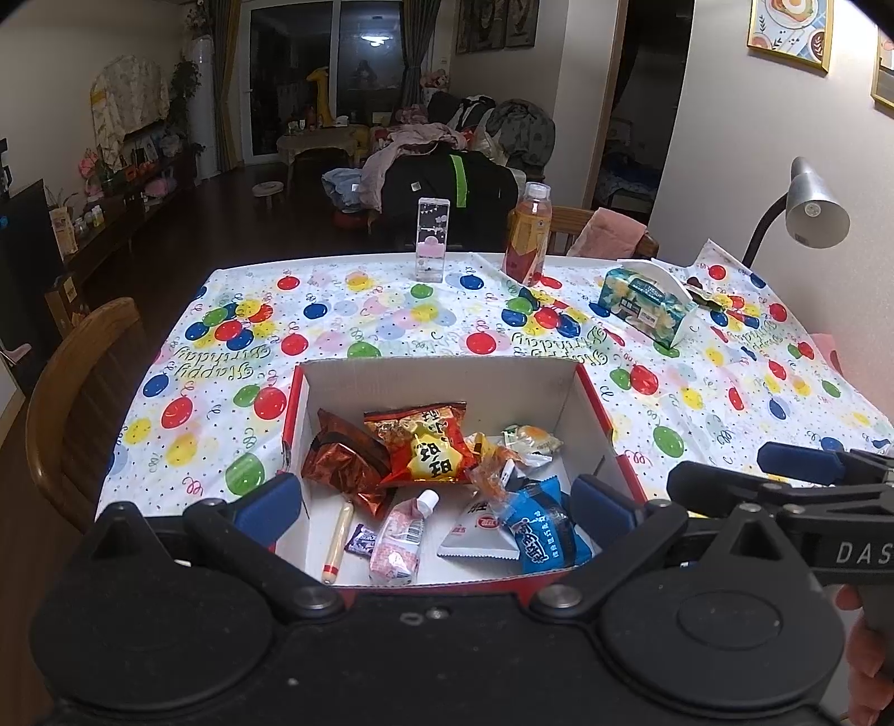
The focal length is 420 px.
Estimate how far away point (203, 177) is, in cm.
368.2
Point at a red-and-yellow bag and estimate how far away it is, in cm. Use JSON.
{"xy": [428, 447], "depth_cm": 36.6}
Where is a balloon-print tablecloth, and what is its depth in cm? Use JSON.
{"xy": [347, 312], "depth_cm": 62.8}
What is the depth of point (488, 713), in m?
0.038
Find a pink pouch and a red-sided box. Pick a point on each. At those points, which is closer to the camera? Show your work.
Pink pouch: at (400, 539), depth: about 29.3 cm
Red-sided box: at (442, 385), depth: about 41.2 cm
Compare the depths: 29.3 < 41.2
Answer: pink pouch
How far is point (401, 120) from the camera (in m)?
3.868
